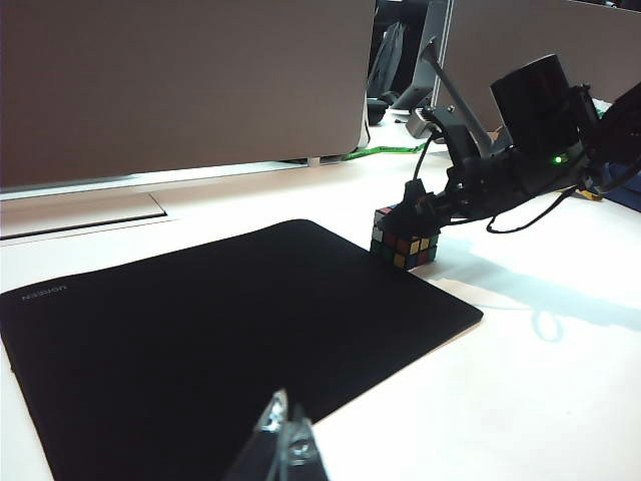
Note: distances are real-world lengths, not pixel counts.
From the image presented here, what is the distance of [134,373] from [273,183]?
474 millimetres

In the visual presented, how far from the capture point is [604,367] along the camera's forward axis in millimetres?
390

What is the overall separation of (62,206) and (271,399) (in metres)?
0.456

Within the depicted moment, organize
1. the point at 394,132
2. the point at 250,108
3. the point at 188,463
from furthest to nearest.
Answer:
the point at 394,132, the point at 250,108, the point at 188,463

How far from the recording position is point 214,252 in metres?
0.522

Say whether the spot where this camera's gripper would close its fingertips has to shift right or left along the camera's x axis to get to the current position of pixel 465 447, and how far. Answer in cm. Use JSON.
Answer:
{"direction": "right", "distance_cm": 9.9}

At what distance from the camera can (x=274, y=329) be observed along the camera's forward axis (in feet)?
1.307

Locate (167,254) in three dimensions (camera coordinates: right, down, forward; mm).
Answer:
(-180, 14, 509)

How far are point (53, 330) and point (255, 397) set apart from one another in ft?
0.604

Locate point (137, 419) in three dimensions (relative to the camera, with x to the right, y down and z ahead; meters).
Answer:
(-0.125, 0.116, 0.299)

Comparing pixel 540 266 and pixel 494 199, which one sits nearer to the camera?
pixel 494 199

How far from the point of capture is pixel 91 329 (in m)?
0.379

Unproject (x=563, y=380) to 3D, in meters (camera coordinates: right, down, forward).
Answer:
(0.190, 0.113, 0.371)

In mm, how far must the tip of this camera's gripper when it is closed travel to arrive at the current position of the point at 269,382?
255

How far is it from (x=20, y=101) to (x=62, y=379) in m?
0.419

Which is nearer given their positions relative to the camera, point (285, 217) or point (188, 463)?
point (188, 463)

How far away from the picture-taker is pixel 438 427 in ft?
1.037

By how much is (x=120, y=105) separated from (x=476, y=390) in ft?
1.911

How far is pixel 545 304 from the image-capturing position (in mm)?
477

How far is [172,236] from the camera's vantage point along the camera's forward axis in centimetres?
55.3

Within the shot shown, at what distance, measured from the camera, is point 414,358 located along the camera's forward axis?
1.238ft

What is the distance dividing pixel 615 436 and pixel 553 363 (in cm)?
7.8

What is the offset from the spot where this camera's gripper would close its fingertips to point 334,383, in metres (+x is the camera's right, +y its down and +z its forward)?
(0.013, 0.069, 0.248)

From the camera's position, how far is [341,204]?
0.700m

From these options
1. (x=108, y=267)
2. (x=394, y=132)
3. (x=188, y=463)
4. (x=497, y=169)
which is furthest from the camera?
(x=394, y=132)

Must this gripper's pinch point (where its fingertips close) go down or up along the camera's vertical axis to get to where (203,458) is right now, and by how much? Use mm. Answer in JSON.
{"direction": "down", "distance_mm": 93}

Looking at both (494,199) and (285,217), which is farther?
(285,217)
